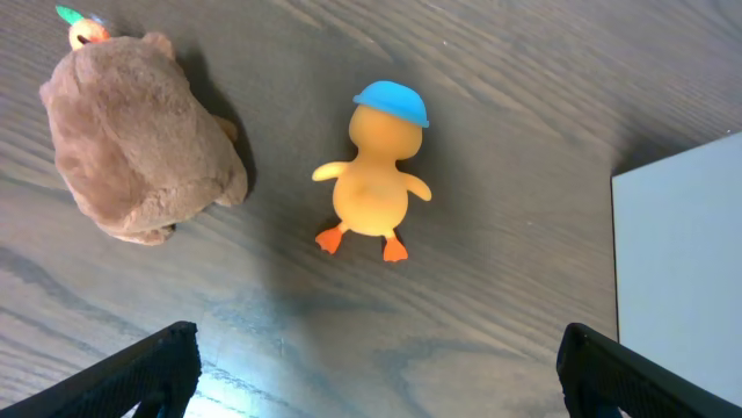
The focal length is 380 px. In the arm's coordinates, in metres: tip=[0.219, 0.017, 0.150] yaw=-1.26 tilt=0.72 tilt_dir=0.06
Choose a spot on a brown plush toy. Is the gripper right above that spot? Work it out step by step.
Brown plush toy: at (133, 134)
Spot straight below the gripper: (317, 316)
Offset right in the picture ≈ -0.096 m
Offset up in the picture ≈ 0.084 m
Picture right, in the arm's axes = (cos(yaw), sin(yaw)) = (cos(-1.26), sin(-1.26)) = (0.306, -0.952)
Picture up, in the arm's axes = (-sin(yaw), cos(yaw)) = (0.952, 0.306)
Move = offset right × picture right + offset up × picture up = -0.096 × (0.306, -0.952) + 0.084 × (0.952, 0.306) = (0.051, 0.117) m
Target = tip + move = (0.219, 0.017) + (0.051, 0.117) = (0.270, 0.134) m
Distance to move = √(0.051² + 0.117²) = 0.128 m
Lined up (within 0.02 m)? 0.128 ≥ 0.02, so no
